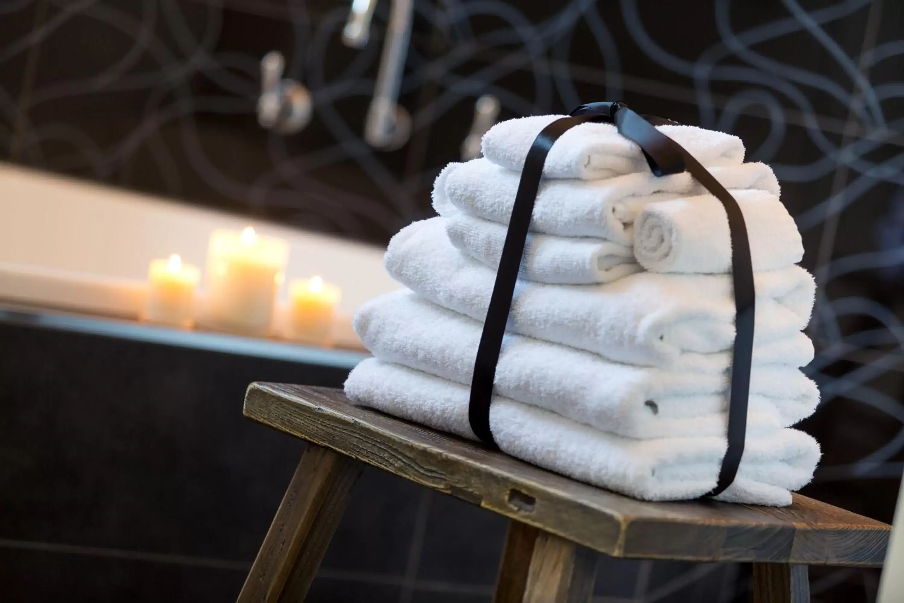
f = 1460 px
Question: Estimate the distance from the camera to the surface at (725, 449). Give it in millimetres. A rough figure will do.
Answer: 960 millimeters.

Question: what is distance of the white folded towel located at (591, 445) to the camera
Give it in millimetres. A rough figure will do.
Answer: 940 millimeters.

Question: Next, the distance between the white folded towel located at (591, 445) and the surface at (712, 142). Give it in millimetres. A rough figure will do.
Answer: 243 millimeters.

